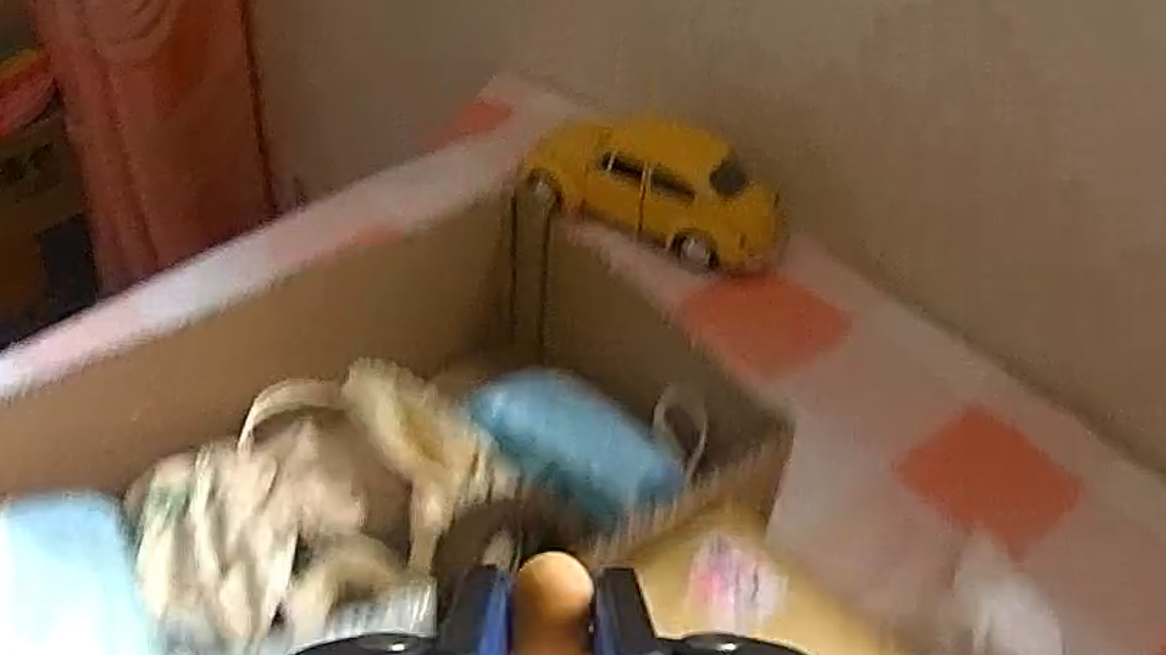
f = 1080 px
Identify the yellow toy car and give its position relative to the camera as x, y, z in centimeters, using the axes x right, y down, z forward.
(4.5, -6.5, 43.0)

